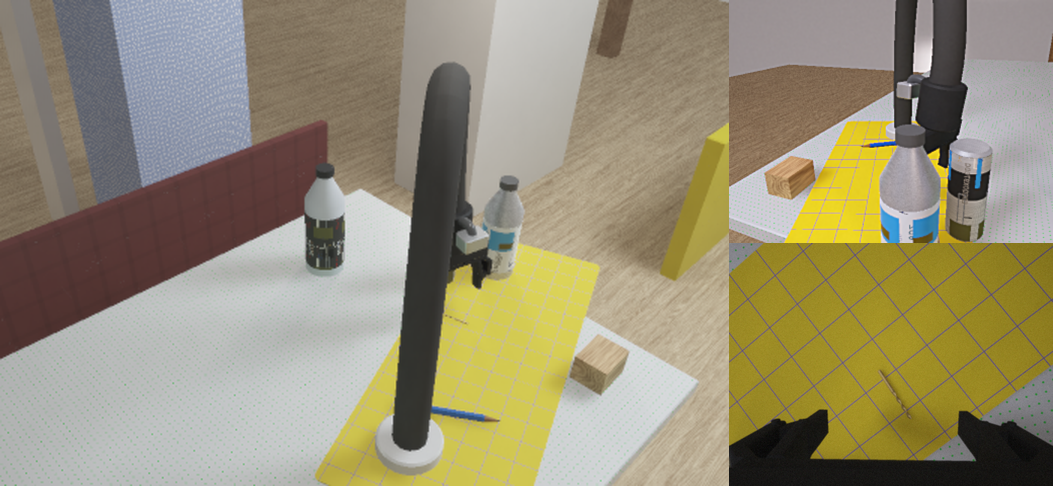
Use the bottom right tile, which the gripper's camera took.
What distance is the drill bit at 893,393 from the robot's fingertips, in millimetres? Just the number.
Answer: 39
